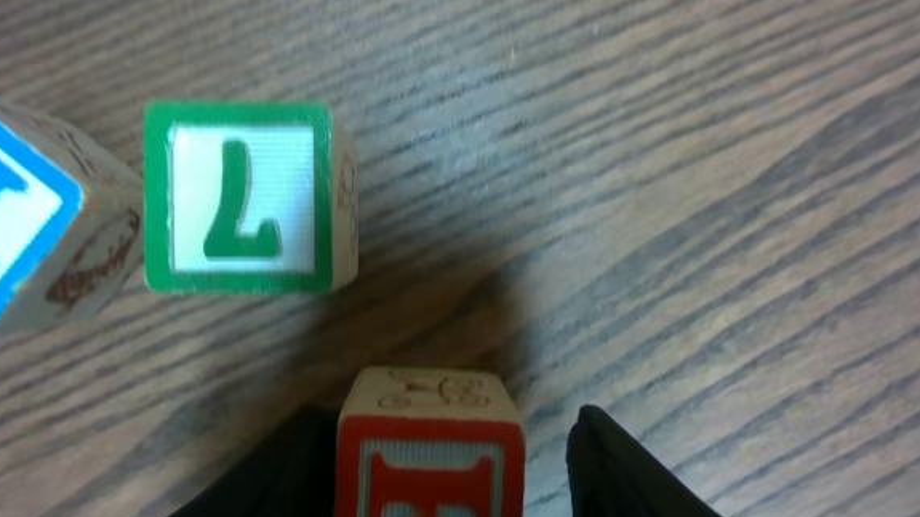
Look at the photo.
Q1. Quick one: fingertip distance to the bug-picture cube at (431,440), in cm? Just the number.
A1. 2.1

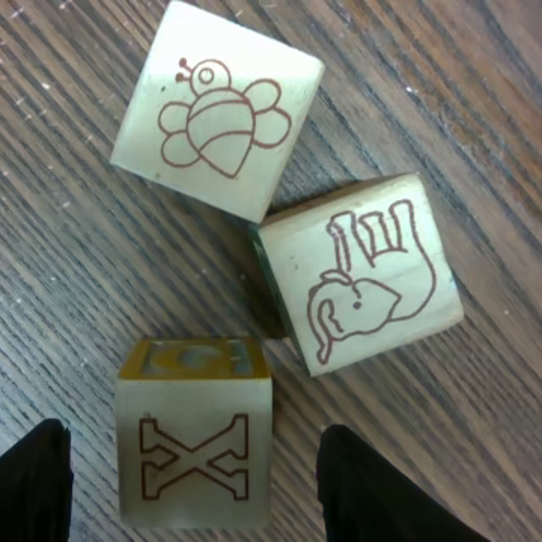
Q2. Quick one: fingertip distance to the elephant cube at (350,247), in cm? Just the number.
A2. 4.7

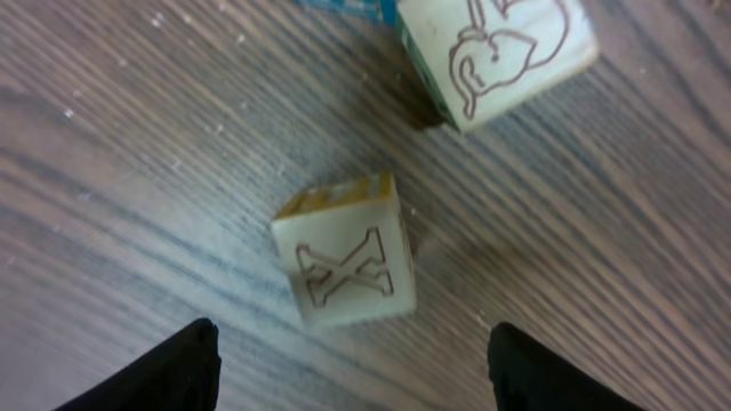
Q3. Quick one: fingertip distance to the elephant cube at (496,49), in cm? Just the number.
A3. 7.4

